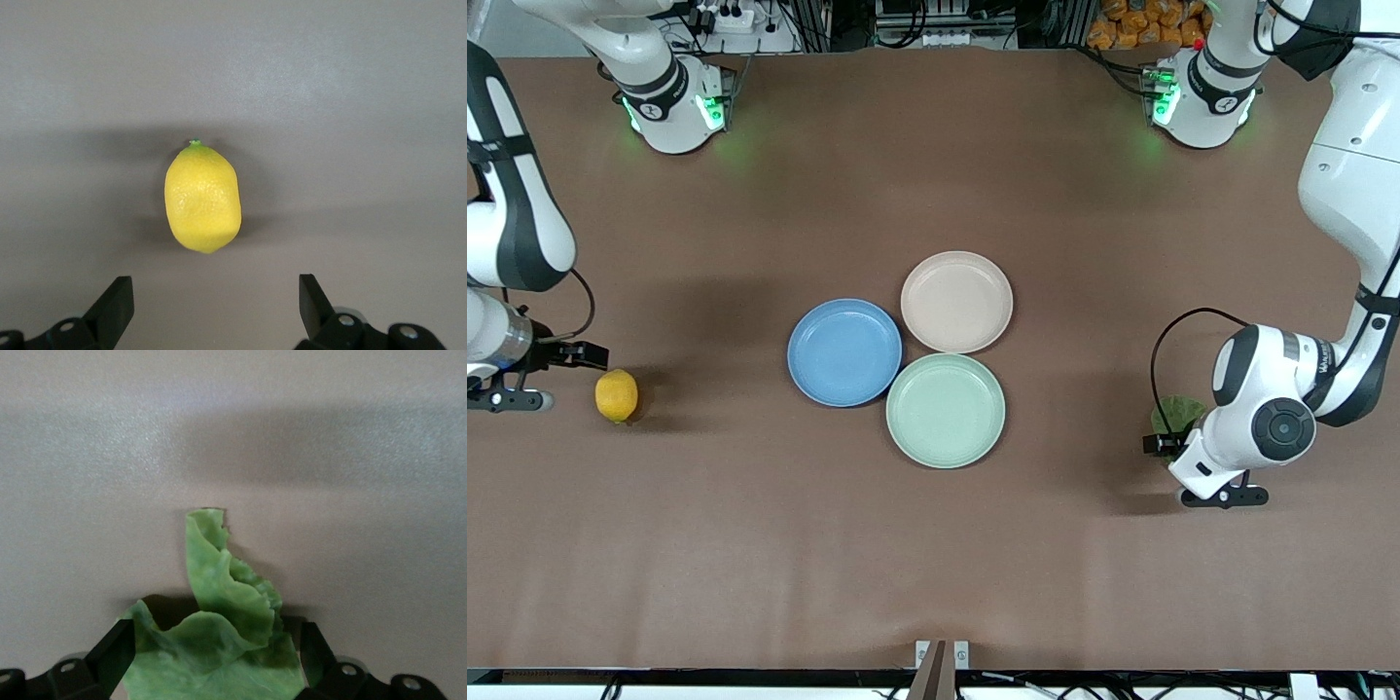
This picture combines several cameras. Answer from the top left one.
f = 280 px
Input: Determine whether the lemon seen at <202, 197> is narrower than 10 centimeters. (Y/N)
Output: Y.
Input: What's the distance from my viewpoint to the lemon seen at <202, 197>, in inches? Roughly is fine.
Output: 8
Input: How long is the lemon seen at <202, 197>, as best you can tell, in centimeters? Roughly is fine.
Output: 9
